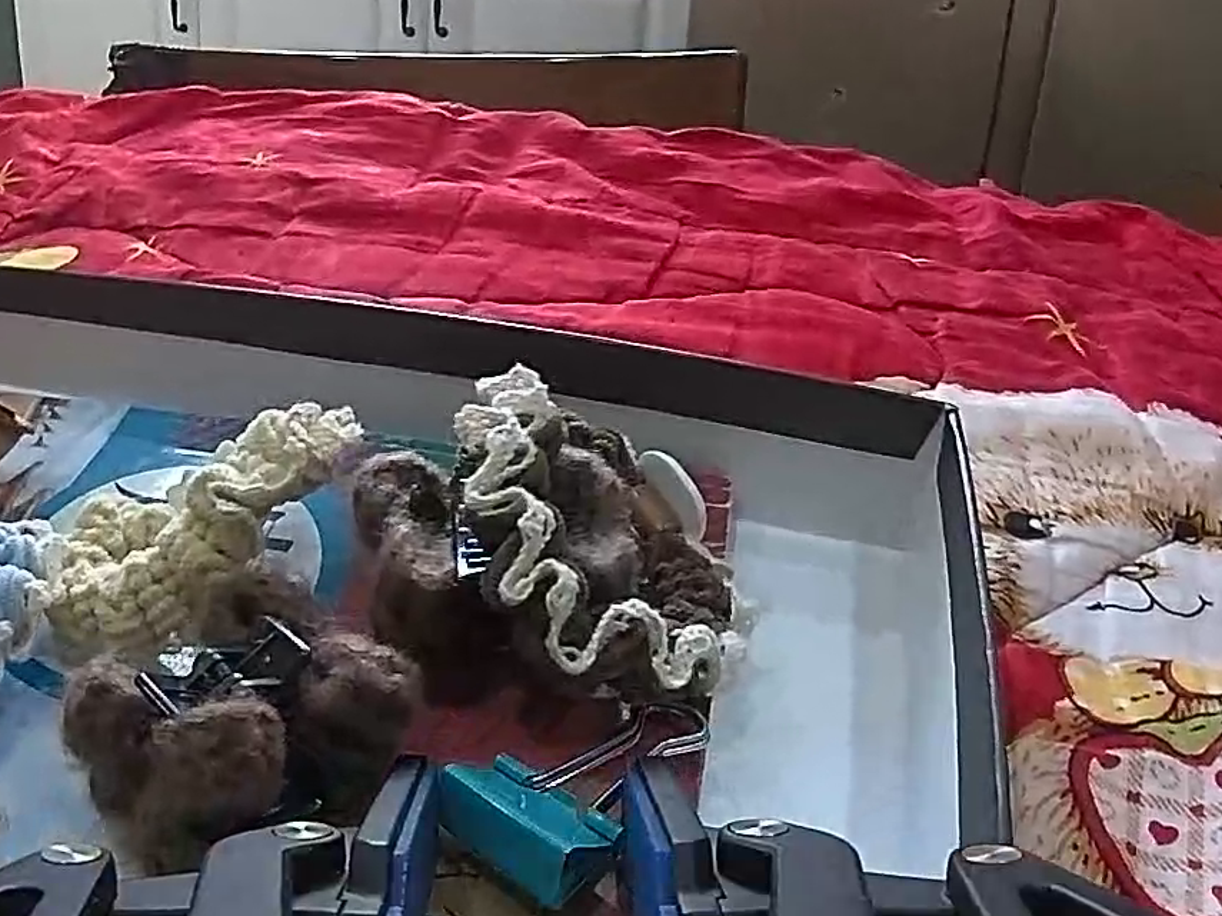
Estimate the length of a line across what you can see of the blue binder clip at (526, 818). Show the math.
Actual size ≈ 1.5 cm
Opposite edges: (494, 871), (545, 788)
Size in pixels = √((545 − 494)² + (871 − 788)²) = 97 px
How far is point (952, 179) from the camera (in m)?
1.211
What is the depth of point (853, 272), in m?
0.386
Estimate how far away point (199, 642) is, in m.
0.174
